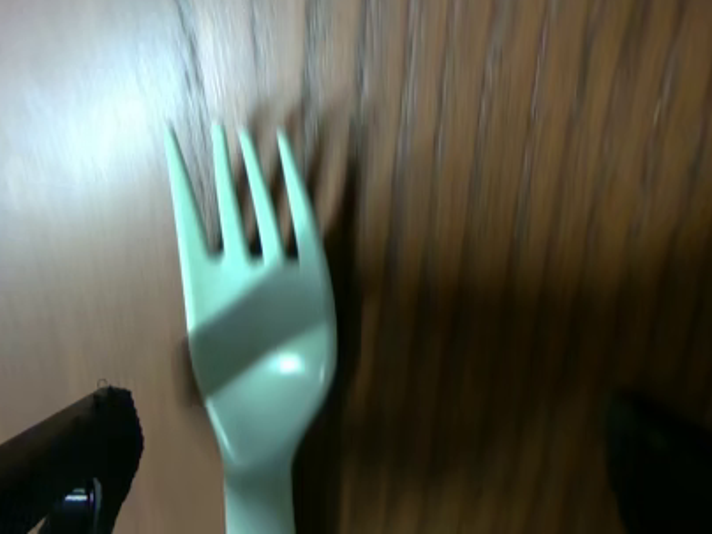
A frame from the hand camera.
sideways offset the fork vs gripper
I need it in cm.
left 1.6 cm
How far is the fork displaced vertically from the end effector's aim, in the end effector frame (cm)?
up 1.5 cm
How far should the end effector advance along its axis to be level with the fork (cm)?
approx. 0.7 cm
